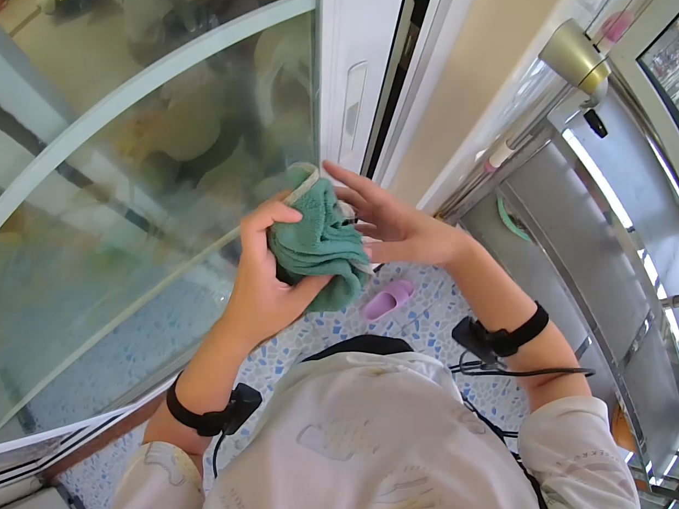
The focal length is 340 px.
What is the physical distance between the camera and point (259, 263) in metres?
0.250

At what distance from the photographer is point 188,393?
290mm

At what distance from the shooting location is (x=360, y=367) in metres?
0.458

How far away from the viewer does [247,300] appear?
0.262 m

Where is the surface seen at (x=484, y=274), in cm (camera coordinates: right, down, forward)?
(15.2, 2.0, 33.2)

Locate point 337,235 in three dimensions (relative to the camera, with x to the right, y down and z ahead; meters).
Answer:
(-0.002, -0.015, 0.271)

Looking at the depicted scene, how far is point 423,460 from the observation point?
9.76 inches

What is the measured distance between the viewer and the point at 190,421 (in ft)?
0.993

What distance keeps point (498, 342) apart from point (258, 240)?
284 millimetres

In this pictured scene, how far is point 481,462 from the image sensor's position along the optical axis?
0.746ft

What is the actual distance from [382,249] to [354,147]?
20.3 cm

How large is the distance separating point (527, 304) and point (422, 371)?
216mm

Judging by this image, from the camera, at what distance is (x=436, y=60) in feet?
1.209

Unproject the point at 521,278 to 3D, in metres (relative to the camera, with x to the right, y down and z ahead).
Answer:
(0.694, 0.093, 1.153)

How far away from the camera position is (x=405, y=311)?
1.434 meters
